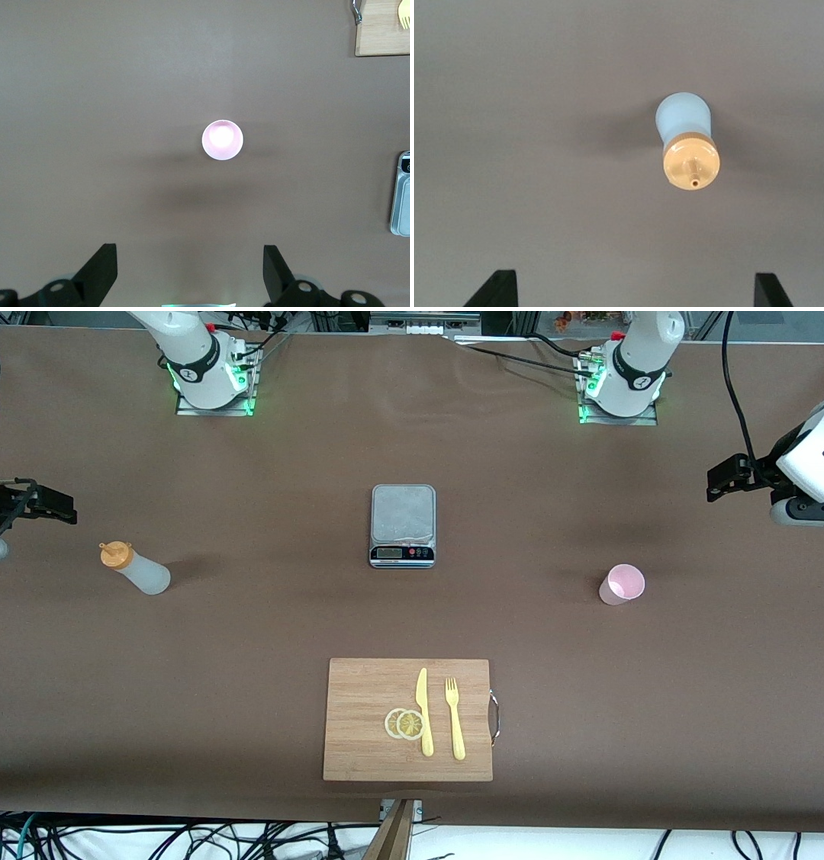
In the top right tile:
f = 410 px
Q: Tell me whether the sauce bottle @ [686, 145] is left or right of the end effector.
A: right
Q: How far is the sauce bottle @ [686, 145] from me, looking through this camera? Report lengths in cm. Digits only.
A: 37.6
